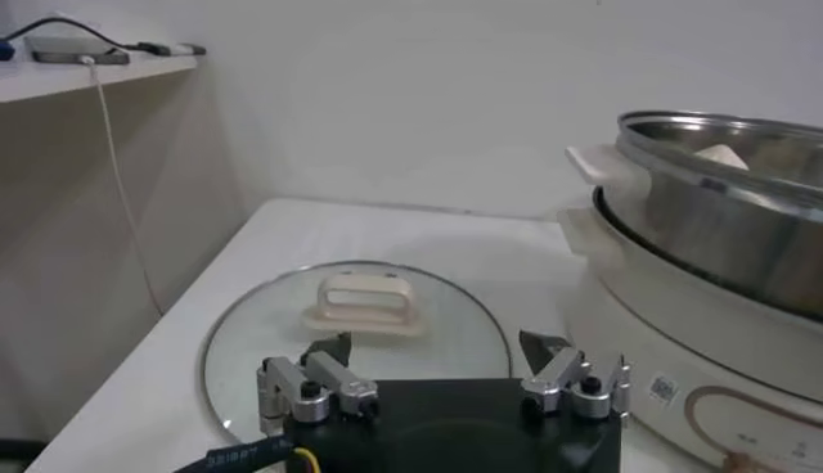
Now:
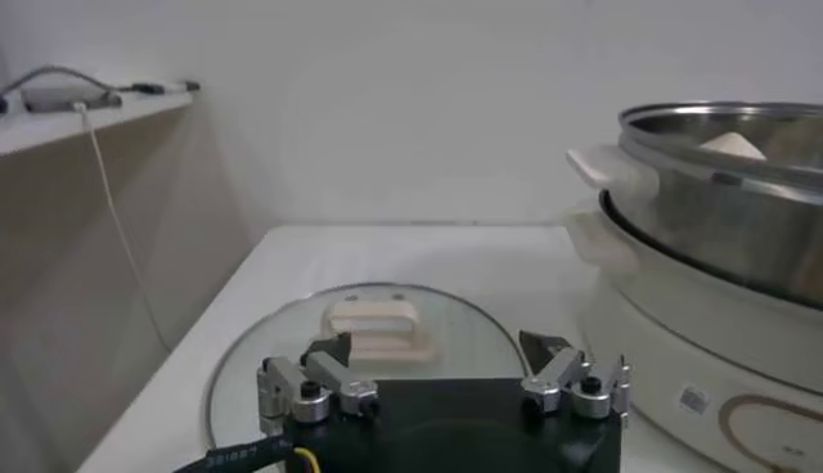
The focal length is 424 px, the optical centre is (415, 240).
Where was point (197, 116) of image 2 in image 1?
[201, 80]
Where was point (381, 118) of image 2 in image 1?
[386, 100]
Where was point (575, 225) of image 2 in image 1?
[568, 219]
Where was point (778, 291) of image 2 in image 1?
[749, 292]
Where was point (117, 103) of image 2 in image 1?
[125, 61]
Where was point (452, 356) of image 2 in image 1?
[439, 335]
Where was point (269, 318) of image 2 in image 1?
[264, 286]
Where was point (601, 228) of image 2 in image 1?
[592, 223]
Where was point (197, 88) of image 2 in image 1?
[203, 53]
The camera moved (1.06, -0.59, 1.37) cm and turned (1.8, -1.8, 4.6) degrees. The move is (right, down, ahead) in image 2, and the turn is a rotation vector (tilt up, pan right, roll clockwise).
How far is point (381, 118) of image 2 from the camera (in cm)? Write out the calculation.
Same point in image 1: (386, 100)
Lens distortion: small
Without the rotation = (386, 100) rotated by (-1.8, 1.8, -4.6) degrees = (389, 117)
Parallax in x = 389 - 381 = 8 px, too small to triangulate
Estimated depth ≈ 62.7 cm
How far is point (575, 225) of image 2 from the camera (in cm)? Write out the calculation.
Same point in image 1: (568, 219)
Lens distortion: small
Without the rotation = (568, 219) rotated by (-1.8, 1.8, -4.6) degrees = (581, 219)
Parallax in x = 581 - 575 = 6 px, too small to triangulate
Estimated depth ≈ 36.6 cm
